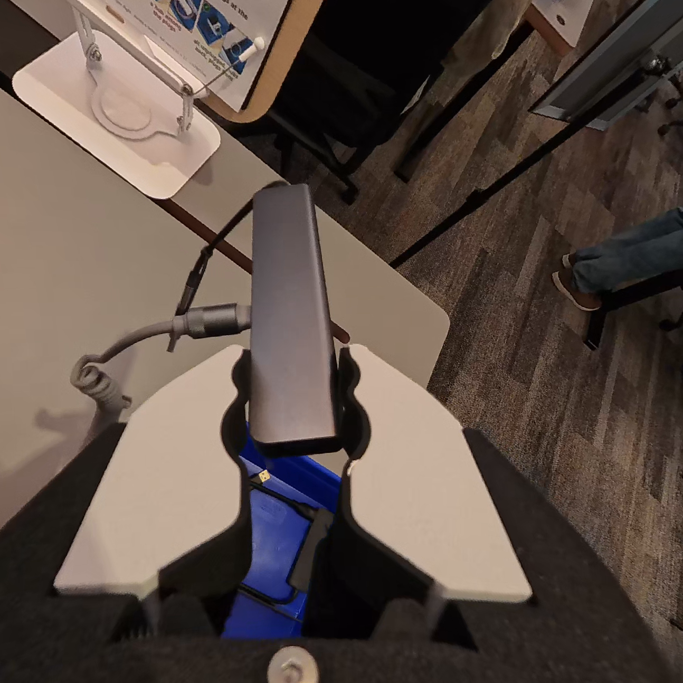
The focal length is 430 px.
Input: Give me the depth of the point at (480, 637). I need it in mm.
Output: 55
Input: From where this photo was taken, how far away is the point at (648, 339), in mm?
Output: 2594
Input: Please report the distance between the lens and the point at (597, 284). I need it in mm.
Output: 2200
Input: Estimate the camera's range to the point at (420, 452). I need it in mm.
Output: 87
